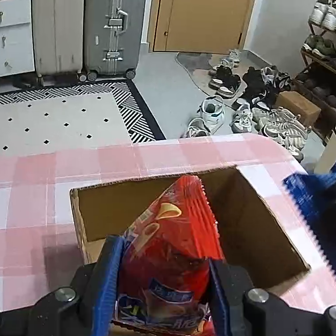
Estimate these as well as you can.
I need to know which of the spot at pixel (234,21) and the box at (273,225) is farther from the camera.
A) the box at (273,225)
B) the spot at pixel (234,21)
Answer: B)
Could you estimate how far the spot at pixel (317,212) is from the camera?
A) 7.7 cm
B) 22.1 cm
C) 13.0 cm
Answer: C)
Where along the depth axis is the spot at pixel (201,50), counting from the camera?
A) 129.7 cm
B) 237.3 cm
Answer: B)
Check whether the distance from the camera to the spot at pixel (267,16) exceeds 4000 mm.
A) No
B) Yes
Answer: A)
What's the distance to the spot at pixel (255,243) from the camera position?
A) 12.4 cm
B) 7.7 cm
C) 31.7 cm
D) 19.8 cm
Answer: C)
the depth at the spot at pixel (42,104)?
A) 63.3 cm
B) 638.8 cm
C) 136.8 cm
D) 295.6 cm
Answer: C)
